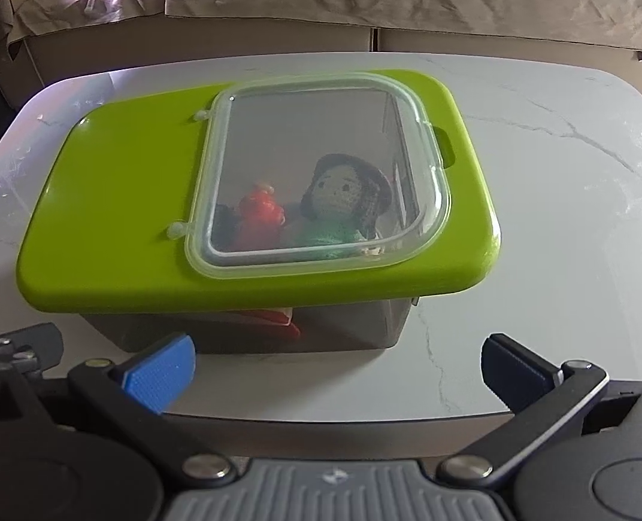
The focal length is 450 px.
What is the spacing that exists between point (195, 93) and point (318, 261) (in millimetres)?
231

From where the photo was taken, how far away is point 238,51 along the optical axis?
107.2 centimetres

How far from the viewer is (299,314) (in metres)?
0.34

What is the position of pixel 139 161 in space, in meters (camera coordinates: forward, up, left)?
(0.351, 0.082, 0.155)

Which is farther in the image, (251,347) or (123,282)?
(251,347)

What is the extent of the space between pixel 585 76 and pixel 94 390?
2.816 feet

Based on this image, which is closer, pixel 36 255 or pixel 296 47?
pixel 36 255

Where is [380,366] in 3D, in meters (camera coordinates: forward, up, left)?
(0.399, -0.097, -0.054)

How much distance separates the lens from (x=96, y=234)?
311 millimetres

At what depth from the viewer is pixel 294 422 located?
375mm

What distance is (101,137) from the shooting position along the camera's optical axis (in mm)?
375

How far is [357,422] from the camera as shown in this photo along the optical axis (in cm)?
37.2

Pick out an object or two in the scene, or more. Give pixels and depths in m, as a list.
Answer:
- marble desk (575, 201): 0.495 m
- box (246, 326): 0.359 m
- doll (345, 204): 0.307 m

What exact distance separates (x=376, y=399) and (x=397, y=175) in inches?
7.75

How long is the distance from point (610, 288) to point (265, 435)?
39.3 centimetres

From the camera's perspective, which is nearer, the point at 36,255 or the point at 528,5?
the point at 36,255

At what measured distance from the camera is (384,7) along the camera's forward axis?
0.96 metres

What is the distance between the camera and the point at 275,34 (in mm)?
1036
